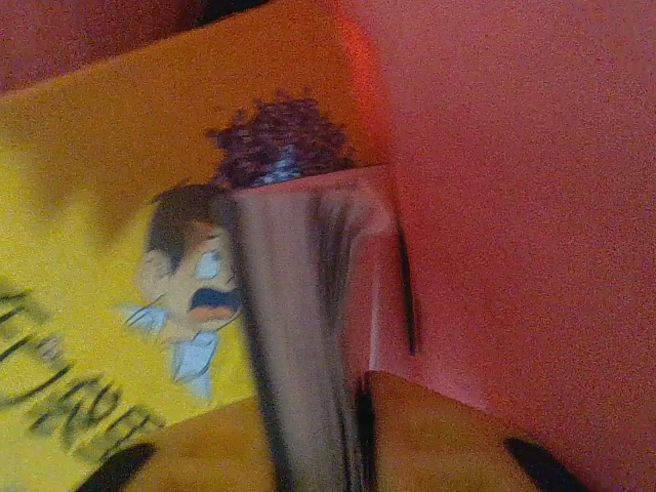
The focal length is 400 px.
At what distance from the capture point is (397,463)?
58 millimetres

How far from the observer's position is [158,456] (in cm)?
6.2

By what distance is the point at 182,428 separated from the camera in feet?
0.223

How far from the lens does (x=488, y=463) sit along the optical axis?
0.189 ft

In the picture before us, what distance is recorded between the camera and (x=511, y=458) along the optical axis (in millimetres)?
58

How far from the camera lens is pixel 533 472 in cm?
5.6

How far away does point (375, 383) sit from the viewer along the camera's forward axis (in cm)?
7.9

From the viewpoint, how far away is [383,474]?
5.9cm
